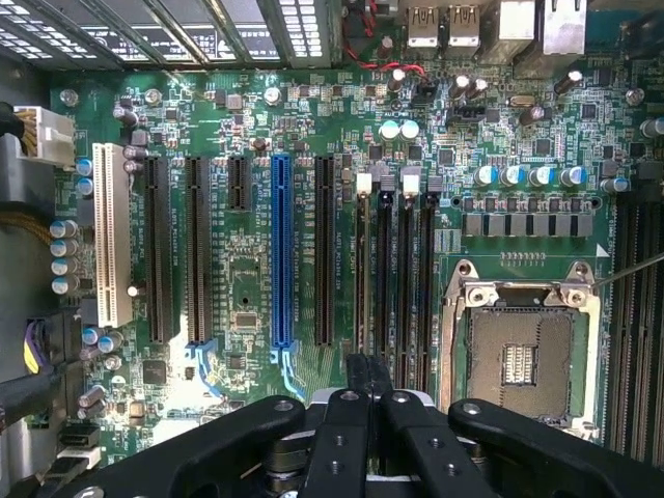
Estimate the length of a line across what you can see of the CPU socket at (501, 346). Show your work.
Real size: about 7.8 cm
Opposite edges: (439, 345), (598, 350)
Apparent size = sqrt((598 - 439)^2 + (350 - 345)^2) = 159 px
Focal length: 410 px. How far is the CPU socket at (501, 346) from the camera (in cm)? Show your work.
Distance from the camera = focal length * real size / apparent size = 410 * 7.8 / 159 = 20.1 cm
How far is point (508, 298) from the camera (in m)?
0.20
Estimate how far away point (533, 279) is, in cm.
19.7
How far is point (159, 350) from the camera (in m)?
0.20
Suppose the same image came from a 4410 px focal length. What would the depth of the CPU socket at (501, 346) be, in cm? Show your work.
Distance from the camera = focal length * real size / apparent size = 4410 * 7.8 / 159 = 216.3 cm
